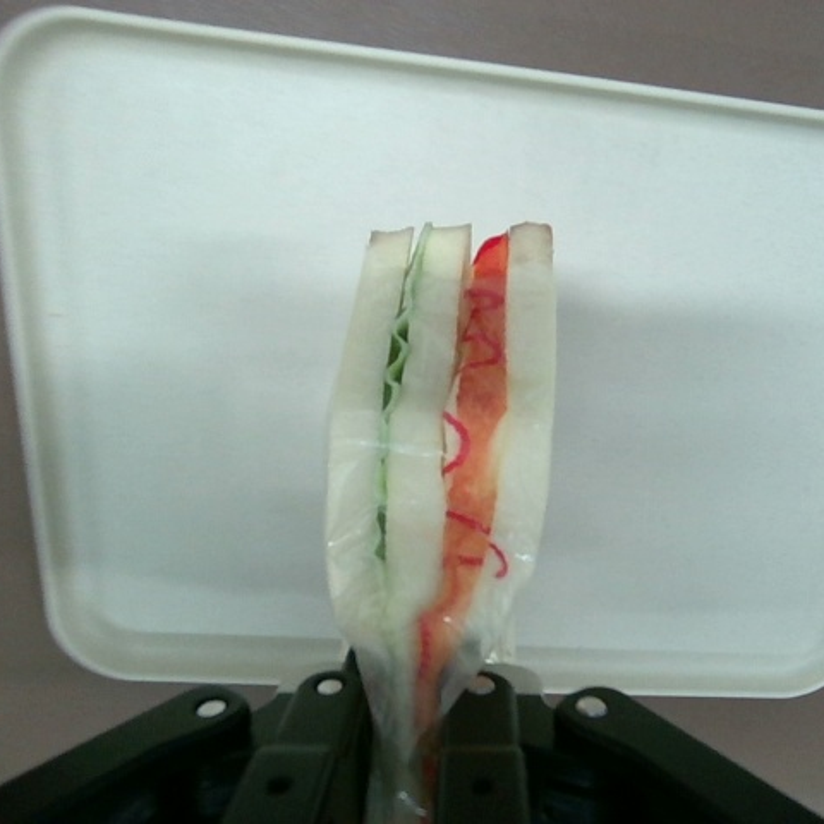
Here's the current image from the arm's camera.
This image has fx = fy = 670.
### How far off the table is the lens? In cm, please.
26.4cm

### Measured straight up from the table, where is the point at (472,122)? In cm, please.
0.0cm

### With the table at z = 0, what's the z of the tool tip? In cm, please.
12.9cm

